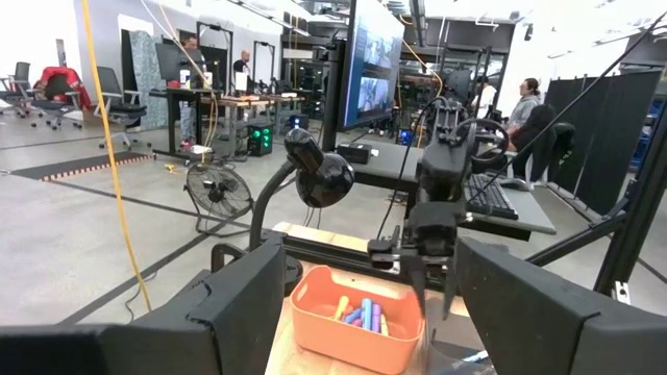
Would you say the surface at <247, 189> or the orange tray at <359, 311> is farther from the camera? surface at <247, 189>
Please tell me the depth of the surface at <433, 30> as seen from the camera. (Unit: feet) 19.4
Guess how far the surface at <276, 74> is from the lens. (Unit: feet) 20.0
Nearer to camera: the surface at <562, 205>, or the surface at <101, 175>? surface at <101, 175>
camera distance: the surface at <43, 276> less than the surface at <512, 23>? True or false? true
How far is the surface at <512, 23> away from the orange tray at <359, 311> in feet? 21.7
